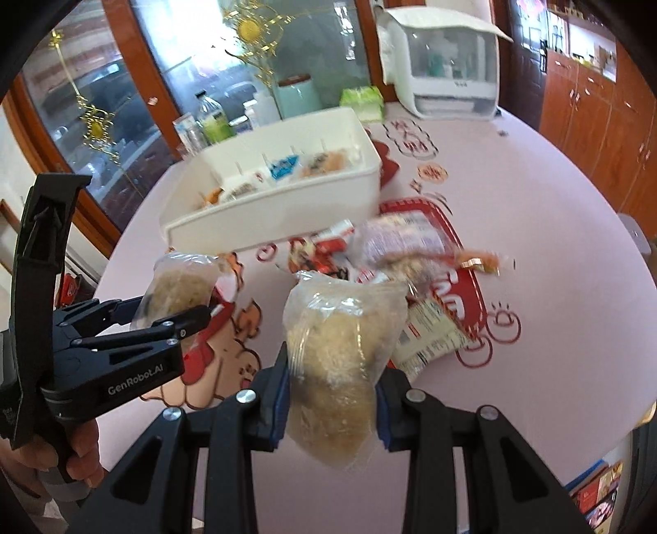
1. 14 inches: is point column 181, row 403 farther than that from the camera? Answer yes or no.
no
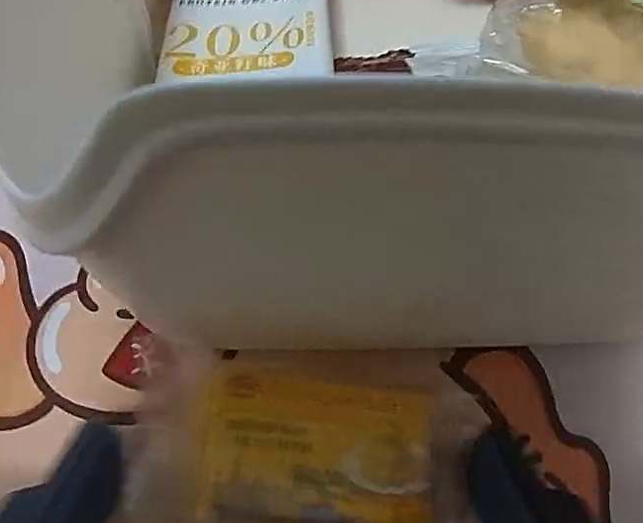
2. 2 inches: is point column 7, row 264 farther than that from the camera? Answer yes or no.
yes
